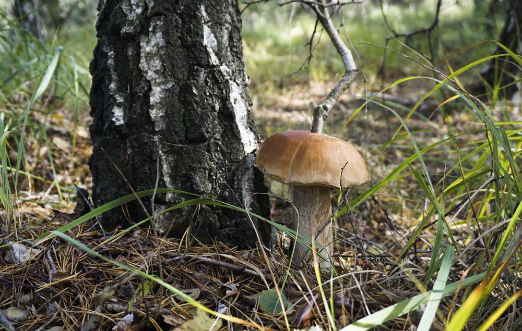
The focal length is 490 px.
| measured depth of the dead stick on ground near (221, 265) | 21.5 inches. |
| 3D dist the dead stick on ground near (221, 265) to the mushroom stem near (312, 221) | 4.9 inches. |
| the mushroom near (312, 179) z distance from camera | 20.3 inches. |
